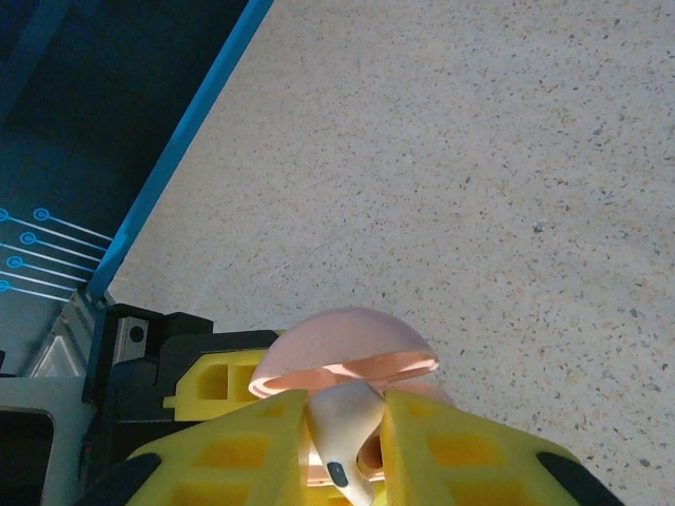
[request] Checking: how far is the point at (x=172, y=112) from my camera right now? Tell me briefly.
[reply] Relative to the camera, the point at (x=172, y=112) sits at a depth of 24.0 inches.
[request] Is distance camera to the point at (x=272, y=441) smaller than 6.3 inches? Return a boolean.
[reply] true
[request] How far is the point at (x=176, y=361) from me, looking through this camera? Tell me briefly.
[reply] The depth of the point at (x=176, y=361) is 5.0 inches.
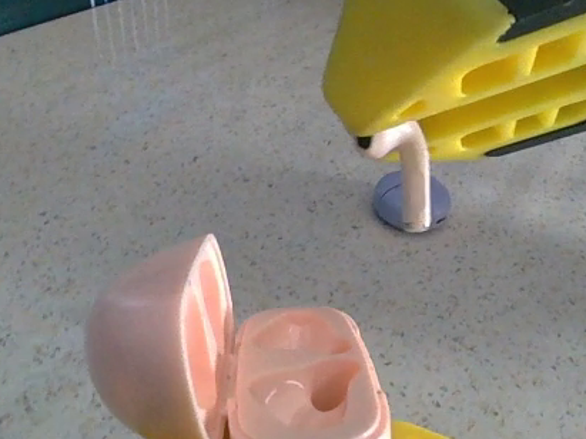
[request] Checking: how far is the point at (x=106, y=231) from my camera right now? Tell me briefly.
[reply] Relative to the camera, the point at (x=106, y=231) sits at a depth of 13.2 inches.
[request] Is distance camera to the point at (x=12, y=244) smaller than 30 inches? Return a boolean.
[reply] true
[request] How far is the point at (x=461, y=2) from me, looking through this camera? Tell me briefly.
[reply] The depth of the point at (x=461, y=2) is 3.5 inches.
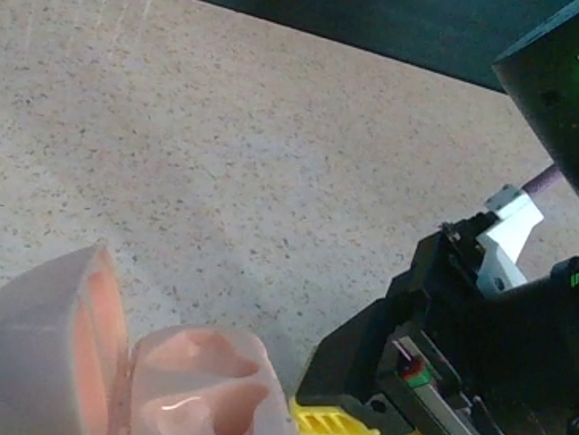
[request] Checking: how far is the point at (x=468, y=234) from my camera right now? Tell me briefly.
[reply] Relative to the camera, the point at (x=468, y=234) sits at a depth of 11.5 inches.
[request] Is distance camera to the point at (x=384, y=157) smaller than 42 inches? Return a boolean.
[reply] true
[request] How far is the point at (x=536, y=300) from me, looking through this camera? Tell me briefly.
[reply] The depth of the point at (x=536, y=300) is 8.3 inches.
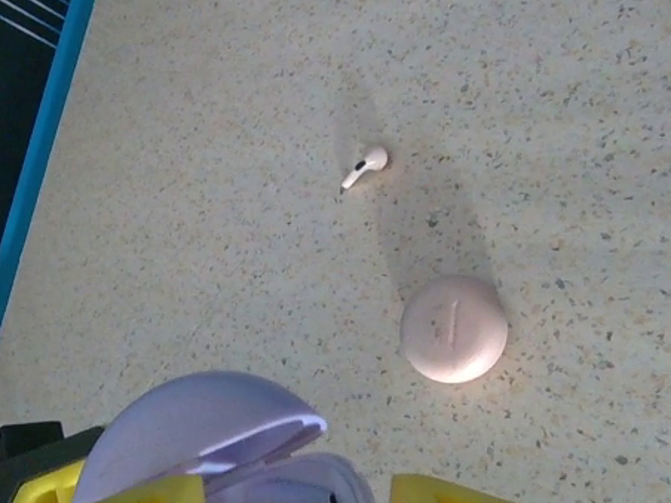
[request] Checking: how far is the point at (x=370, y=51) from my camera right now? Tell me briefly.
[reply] Relative to the camera, the point at (x=370, y=51) sits at a depth of 14.3 inches.
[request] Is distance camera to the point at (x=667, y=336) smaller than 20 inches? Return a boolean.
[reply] true
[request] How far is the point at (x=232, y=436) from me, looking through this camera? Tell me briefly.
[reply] The depth of the point at (x=232, y=436) is 3.6 inches.
